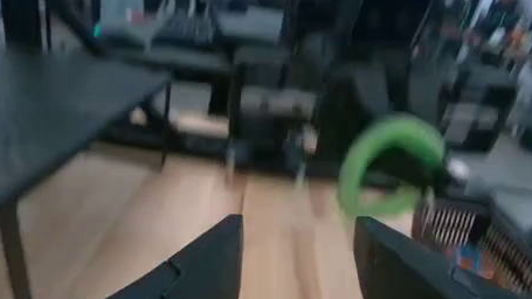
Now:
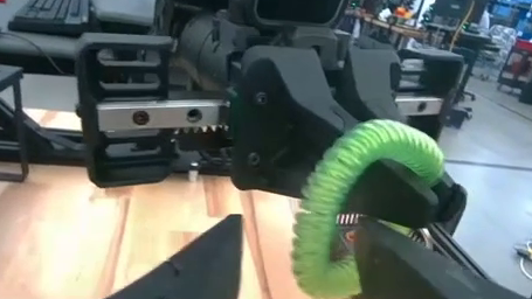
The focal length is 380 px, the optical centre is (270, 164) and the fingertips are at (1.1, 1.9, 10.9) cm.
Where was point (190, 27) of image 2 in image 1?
[308, 44]
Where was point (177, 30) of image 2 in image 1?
[297, 46]
